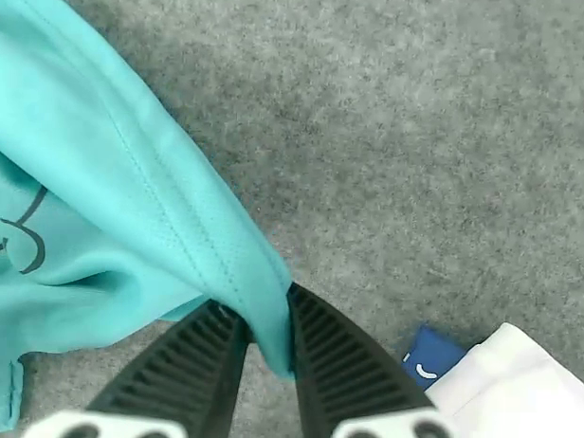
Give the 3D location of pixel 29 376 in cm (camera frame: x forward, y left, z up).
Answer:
(21.9, 13.2, -8.0)

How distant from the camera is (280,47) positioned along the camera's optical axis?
7.98 inches

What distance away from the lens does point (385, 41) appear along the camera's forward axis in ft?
0.68

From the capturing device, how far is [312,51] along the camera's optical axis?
8.05 inches

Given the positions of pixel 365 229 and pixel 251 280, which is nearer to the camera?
pixel 251 280

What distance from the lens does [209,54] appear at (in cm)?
20.0

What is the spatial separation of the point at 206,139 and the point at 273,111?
1.39 inches

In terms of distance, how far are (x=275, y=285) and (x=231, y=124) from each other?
0.353 ft

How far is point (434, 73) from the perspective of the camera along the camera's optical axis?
21.1 centimetres

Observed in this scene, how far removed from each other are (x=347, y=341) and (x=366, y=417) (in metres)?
0.02

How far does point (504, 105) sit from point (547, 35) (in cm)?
4.0

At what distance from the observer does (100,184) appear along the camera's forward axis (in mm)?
129

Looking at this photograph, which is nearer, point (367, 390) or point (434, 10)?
point (367, 390)

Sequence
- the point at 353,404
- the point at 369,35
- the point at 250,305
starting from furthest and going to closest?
the point at 369,35 > the point at 250,305 > the point at 353,404

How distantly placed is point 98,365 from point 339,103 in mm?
180

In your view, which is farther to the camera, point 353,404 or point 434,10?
point 434,10

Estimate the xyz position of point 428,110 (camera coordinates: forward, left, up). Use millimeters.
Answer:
(214, -69, 55)

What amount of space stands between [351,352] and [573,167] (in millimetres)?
196

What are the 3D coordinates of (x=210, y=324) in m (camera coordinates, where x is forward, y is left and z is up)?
(0.108, 0.020, -0.027)

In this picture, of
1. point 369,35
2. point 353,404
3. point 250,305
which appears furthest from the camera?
point 369,35

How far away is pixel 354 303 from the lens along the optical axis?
228 millimetres

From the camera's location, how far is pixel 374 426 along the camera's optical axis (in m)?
0.07

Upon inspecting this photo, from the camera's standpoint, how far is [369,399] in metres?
0.09
